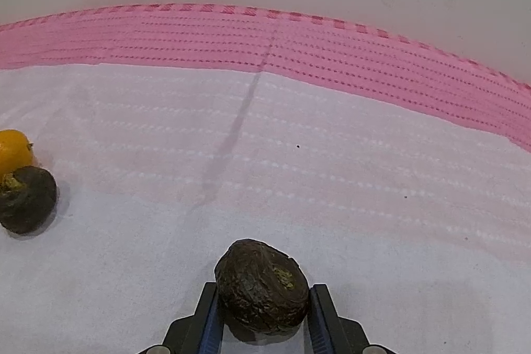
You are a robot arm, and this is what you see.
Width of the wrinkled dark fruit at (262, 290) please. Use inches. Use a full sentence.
Measured across, the wrinkled dark fruit at (262, 290) comes to 1.3 in.
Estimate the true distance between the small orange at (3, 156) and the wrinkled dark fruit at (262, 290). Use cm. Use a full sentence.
As the crow flies, the small orange at (3, 156) to the wrinkled dark fruit at (262, 290) is 15.5 cm.
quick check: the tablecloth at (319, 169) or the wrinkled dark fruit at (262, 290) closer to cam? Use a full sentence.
In this photo, of the tablecloth at (319, 169) and the wrinkled dark fruit at (262, 290), the one closer to the camera is the wrinkled dark fruit.
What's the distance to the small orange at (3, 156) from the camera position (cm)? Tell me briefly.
The depth of the small orange at (3, 156) is 13.1 cm.
